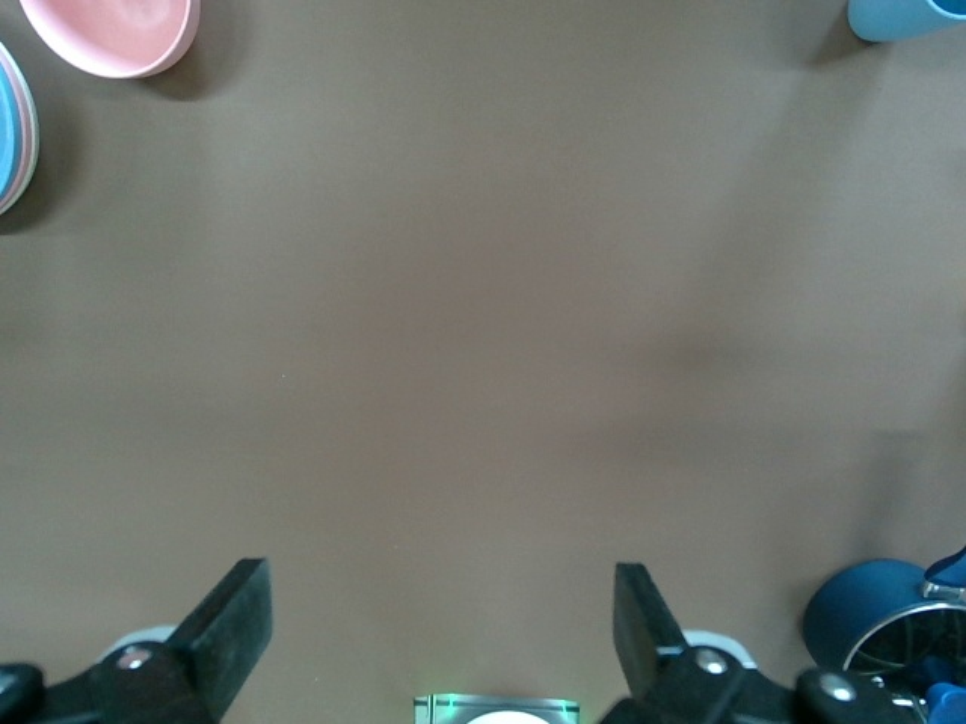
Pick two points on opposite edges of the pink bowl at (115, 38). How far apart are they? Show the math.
True span ≈ 11.5 cm
Opposite edges: (43, 39), (192, 39)
Span in pixels = 192 - 43 = 149 px
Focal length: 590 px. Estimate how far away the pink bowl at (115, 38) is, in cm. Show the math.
Distance = focal length × true span / span in pixels = 590 × 11.5 / 149 = 45.5 cm
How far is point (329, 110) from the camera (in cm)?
51.9
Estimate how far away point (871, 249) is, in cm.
54.5
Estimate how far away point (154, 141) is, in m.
0.529
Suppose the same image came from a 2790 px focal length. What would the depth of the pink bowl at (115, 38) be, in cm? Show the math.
Distance = focal length × true span / span in pixels = 2790 × 11.5 / 149 = 215.3 cm
